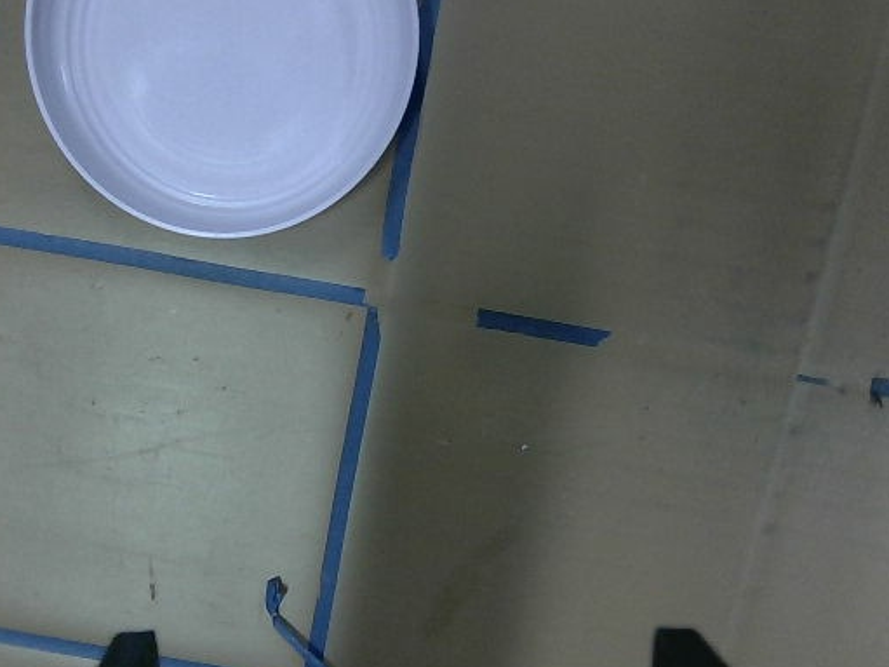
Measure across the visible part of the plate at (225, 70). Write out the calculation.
True size ≈ 19.6 cm
Opposite edges: (32, 81), (413, 81)
Apparent size = 413 - 32 = 381 px
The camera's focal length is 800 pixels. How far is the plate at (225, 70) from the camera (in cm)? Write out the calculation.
Distance from the camera = focal length · true size / apparent size = 800 · 19.6 / 381 = 41.2 cm
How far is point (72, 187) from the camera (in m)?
0.447
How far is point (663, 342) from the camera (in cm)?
45.1
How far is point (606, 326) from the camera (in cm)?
45.0
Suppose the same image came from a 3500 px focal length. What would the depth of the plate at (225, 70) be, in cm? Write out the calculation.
Distance from the camera = focal length · true size / apparent size = 3500 · 19.6 / 381 = 180.1 cm
